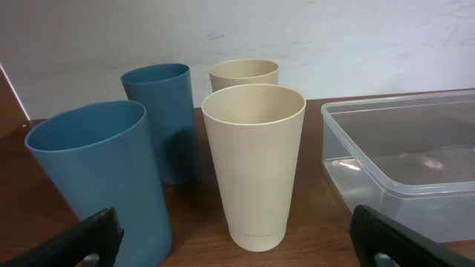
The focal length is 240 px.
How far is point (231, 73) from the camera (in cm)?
33.5
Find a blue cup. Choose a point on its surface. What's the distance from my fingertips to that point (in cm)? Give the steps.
Where the fingertips would meet: pixel (235, 219), depth ≈ 9.5 cm
Blue cup: pixel (157, 84), depth ≈ 28.2 cm
Ahead = object depth - fingertip depth = 28.2 - 9.5 = 18.7 cm
Right of the fingertips ≈ -9.3 cm
Down from the fingertips ≈ -9.2 cm
Distance = √(ahead² + right² + down²) = √(18.7² + (-9.3)² + (-9.2)²) = 22.8 cm
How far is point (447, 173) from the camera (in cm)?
35.7
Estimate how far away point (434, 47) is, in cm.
57.2
